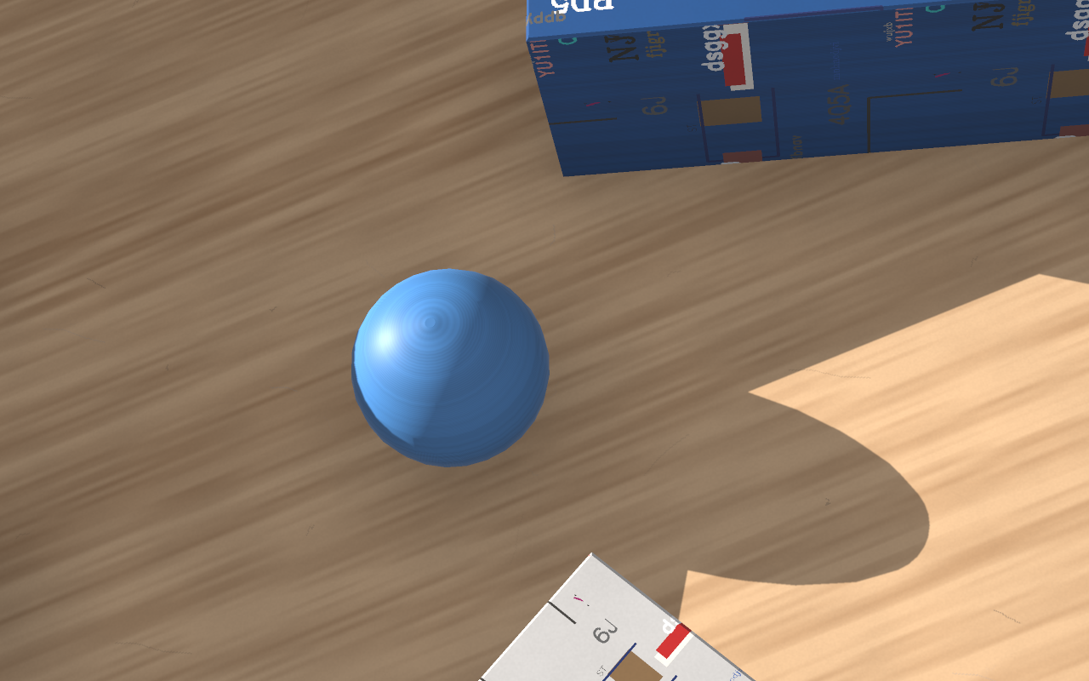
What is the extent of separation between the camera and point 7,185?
63.9 cm

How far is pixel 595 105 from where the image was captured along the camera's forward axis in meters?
0.570

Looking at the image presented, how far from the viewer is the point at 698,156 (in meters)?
0.595

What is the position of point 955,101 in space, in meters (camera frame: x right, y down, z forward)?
(0.122, -0.071, 0.567)

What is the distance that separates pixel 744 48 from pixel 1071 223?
0.376 feet

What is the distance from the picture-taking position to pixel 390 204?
61.2 centimetres

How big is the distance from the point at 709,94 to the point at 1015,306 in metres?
0.109

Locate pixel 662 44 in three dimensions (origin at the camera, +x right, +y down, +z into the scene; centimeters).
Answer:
(3.3, -8.4, 54.2)

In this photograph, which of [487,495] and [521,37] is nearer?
[487,495]

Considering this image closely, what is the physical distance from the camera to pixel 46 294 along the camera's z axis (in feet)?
2.023

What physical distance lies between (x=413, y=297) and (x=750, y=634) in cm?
13.2

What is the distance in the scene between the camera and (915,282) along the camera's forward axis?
1.874ft

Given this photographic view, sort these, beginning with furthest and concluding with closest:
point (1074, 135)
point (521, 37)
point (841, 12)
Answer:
point (521, 37) > point (1074, 135) > point (841, 12)

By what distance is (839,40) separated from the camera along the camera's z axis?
21.27 inches

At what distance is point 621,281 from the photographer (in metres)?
0.587

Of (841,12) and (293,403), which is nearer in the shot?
(841,12)

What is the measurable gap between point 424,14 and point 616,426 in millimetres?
168
